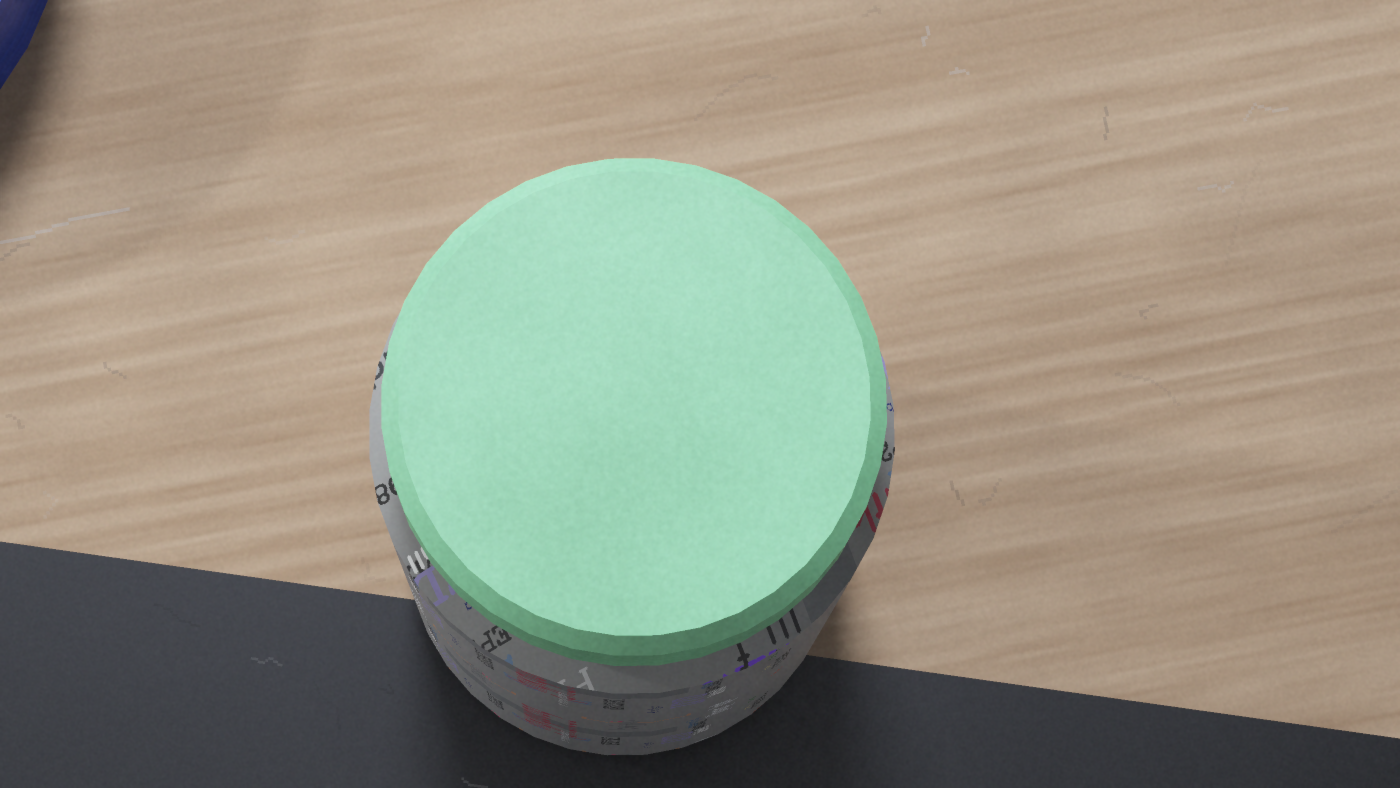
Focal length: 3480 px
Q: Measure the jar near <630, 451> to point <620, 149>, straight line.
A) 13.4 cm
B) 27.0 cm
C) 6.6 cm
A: A
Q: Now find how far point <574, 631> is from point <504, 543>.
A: 1.2 cm
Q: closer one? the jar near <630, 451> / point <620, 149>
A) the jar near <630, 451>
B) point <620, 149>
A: A
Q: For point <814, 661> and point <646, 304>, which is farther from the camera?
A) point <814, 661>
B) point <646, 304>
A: A
